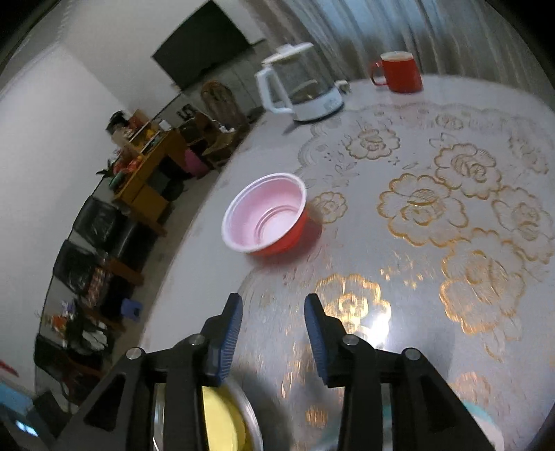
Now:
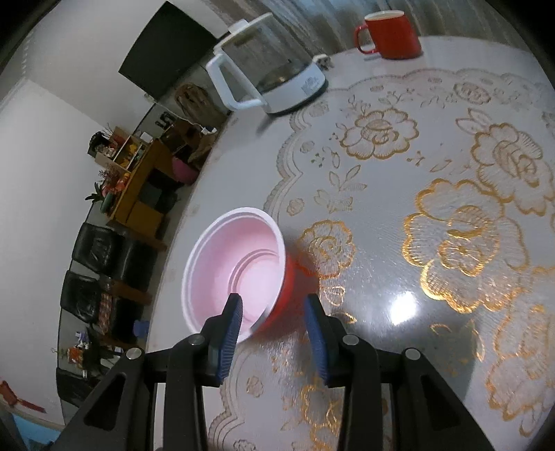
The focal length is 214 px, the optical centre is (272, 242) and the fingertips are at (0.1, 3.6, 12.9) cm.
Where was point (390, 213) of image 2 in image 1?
[371, 189]
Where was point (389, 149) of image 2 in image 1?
[377, 154]
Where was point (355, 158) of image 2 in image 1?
[353, 157]
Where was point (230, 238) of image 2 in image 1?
[264, 194]
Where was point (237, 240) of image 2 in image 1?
[268, 196]
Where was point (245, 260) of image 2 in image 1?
[271, 212]
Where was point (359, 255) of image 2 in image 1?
[349, 211]
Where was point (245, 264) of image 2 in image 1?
[270, 214]
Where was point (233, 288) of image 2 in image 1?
[259, 230]
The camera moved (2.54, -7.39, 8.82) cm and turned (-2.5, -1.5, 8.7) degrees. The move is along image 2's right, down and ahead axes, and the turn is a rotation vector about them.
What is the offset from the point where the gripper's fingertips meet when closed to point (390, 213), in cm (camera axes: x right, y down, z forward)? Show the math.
In image 1: (371, 189)
Lens distortion: too large to triangulate
Depth ≈ 15.6 cm
Right of the camera ≈ 9.7 cm
Down from the camera ≈ -2.4 cm
From the fingertips = (right, down, depth) - fingertips = (9.7, -2.4, 15.6) - (0.1, 3.6, 12.9) = (9.6, -6.0, 2.7) cm
Between the fingers? no
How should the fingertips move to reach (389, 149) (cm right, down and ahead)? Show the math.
In image 1: (377, 154)
Lens distortion: too large to triangulate
Depth ≈ 17.6 cm
Right of the camera ≈ 11.7 cm
Down from the camera ≈ -9.3 cm
From the fingertips = (right, down, depth) - fingertips = (11.7, -9.3, 17.6) - (0.1, 3.6, 12.9) = (11.6, -12.9, 4.7) cm
Between the fingers? no
